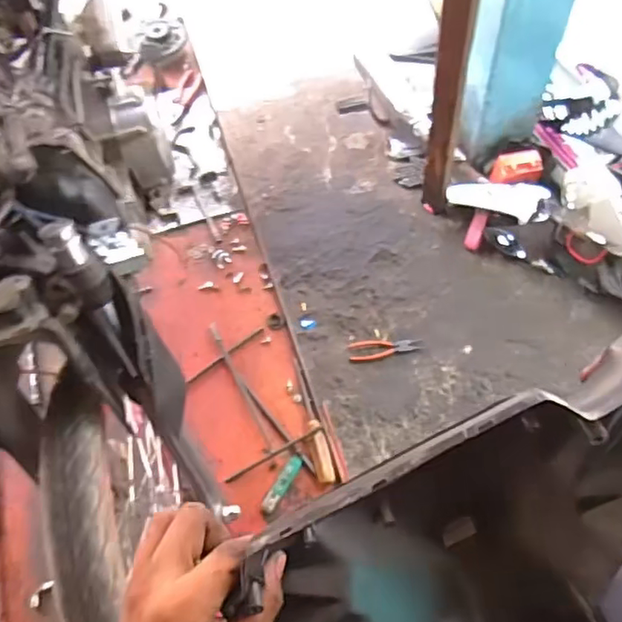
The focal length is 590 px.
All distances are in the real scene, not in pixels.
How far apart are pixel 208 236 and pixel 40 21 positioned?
19.96 inches

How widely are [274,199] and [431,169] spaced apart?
51.3 cm

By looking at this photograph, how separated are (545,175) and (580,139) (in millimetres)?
146

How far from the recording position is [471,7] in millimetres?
1151

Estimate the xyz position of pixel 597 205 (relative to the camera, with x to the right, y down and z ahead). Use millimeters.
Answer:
(783, -288, 1563)

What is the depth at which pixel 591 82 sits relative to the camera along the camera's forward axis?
70.09 inches

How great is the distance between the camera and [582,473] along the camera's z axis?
0.343 metres

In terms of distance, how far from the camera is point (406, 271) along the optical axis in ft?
5.516

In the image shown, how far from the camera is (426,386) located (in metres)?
1.514

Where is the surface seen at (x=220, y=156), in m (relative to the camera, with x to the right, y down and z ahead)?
(-0.208, -0.357, 1.371)

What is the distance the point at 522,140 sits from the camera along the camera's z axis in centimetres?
170.7

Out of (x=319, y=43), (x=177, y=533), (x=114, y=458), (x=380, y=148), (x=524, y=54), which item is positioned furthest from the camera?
(x=319, y=43)

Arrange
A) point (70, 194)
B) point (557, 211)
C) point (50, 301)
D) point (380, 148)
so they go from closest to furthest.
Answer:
point (50, 301) < point (70, 194) < point (557, 211) < point (380, 148)

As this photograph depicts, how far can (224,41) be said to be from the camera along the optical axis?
2.320 meters

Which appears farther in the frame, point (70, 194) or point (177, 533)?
point (70, 194)

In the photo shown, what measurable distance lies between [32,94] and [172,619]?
0.760 metres

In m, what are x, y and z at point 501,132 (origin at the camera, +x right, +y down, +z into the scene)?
(0.536, -0.502, 1.626)

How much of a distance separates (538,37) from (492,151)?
1.121ft

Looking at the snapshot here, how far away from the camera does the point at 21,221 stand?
53.1 cm

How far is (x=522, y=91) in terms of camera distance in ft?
5.087

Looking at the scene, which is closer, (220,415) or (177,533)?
(177,533)

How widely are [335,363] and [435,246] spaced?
18.75 inches

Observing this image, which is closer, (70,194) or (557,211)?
(70,194)
